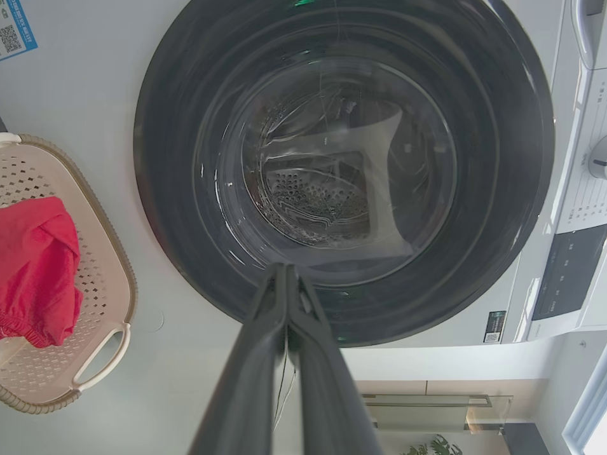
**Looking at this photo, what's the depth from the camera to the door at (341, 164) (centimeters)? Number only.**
42.6

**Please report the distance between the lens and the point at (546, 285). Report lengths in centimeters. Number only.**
41.7

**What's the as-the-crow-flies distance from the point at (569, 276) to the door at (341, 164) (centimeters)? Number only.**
33.6

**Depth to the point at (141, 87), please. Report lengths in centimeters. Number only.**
33.6

